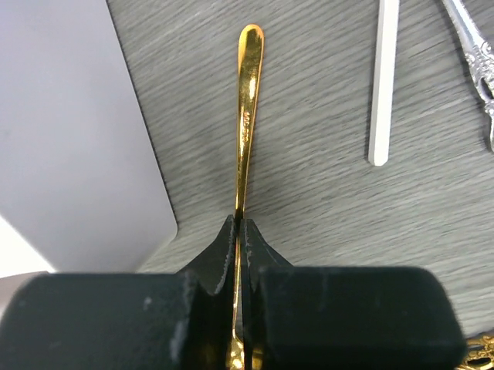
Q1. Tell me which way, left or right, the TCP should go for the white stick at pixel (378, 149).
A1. right

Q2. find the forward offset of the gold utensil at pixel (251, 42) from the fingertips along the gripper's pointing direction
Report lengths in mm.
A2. 55

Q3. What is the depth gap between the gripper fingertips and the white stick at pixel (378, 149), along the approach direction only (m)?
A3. 0.014

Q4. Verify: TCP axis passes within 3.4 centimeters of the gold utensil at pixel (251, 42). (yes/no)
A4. No

